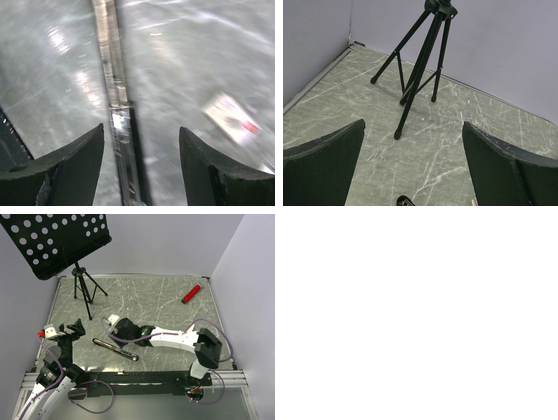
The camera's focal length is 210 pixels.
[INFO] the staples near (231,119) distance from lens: 0.23 m
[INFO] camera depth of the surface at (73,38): 0.25 m
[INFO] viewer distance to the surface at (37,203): 0.06 m
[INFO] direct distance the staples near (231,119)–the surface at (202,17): 0.12 m
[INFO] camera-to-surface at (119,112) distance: 0.25 m
